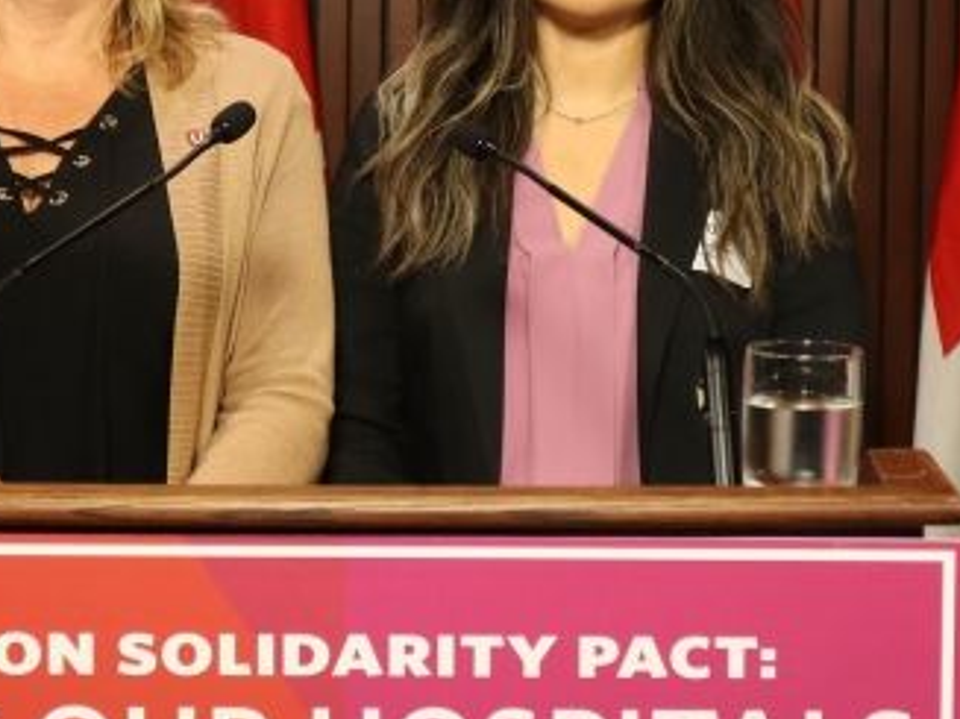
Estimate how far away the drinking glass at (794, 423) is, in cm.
141.5
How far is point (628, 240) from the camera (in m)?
1.603
